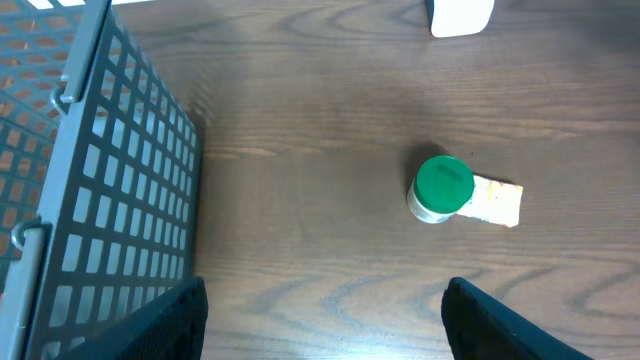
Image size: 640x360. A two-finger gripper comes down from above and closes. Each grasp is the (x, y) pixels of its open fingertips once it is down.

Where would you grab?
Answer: [[412, 166], [468, 212]]

